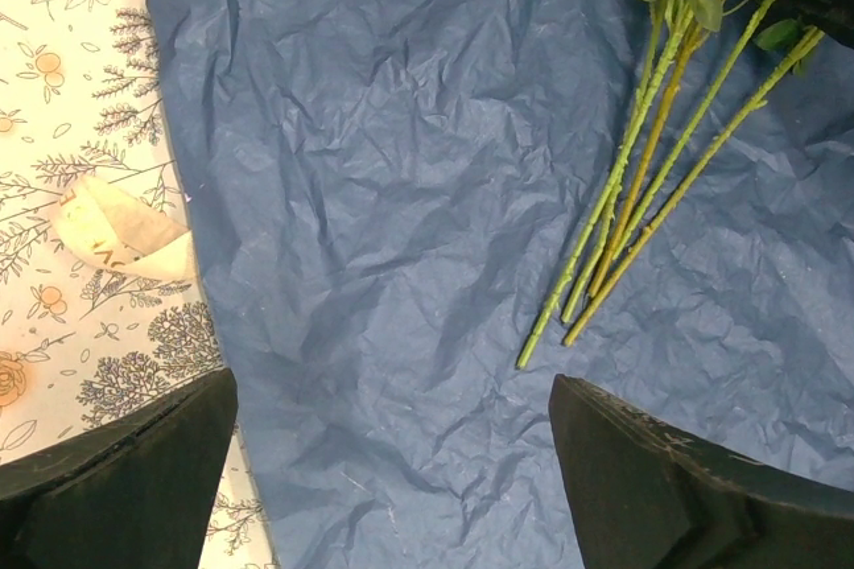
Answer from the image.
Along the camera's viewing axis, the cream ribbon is 307 mm out.
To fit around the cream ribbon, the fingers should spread 41 mm.
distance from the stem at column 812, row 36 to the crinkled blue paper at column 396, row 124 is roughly 285 mm
